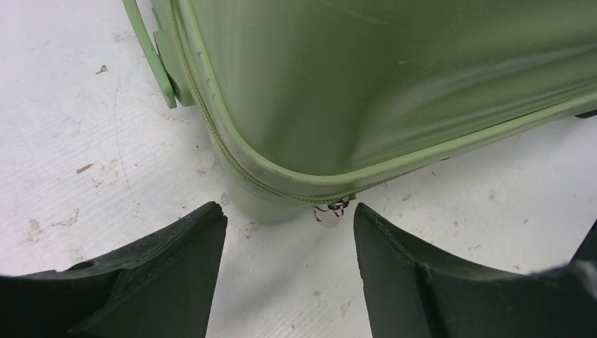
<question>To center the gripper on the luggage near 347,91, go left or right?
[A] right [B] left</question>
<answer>[A] right</answer>
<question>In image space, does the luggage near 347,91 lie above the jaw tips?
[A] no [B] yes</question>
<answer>[B] yes</answer>
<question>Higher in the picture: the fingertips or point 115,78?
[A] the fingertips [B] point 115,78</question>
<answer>[B] point 115,78</answer>
